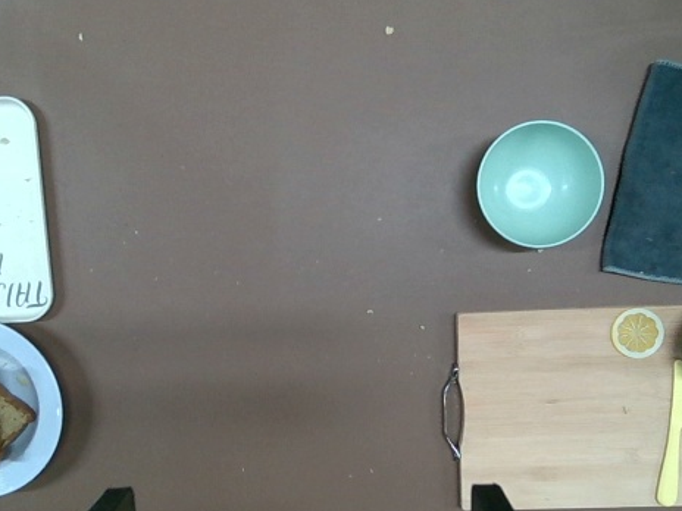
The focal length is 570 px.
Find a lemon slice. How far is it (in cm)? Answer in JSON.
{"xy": [638, 331], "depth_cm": 64.4}
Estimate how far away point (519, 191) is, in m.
0.64
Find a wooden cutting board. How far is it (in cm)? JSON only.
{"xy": [566, 417], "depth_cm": 65.8}
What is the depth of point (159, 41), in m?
0.65
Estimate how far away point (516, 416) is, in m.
0.66
